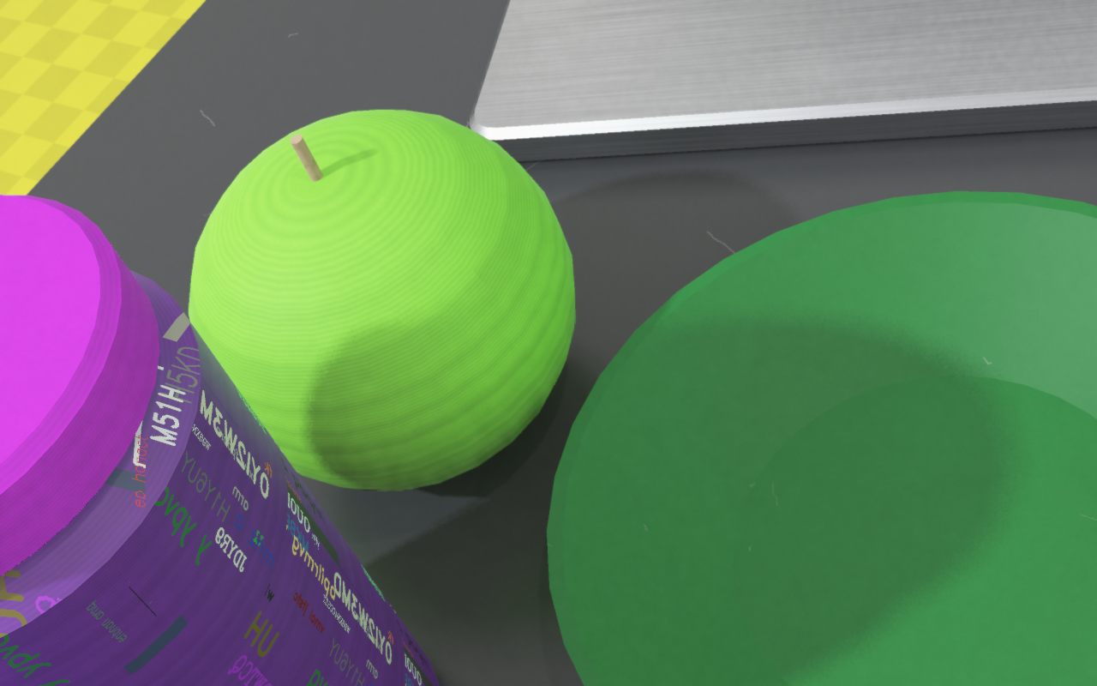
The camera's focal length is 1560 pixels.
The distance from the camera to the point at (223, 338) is 301 millimetres.
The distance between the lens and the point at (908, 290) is 320 millimetres.
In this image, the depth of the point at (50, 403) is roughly 195 millimetres.
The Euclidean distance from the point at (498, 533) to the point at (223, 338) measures 72 millimetres.
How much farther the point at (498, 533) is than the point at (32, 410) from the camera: 132 millimetres.
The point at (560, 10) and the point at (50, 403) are 248 millimetres apart.
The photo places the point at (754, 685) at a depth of 282 millimetres.
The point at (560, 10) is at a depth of 415 millimetres.
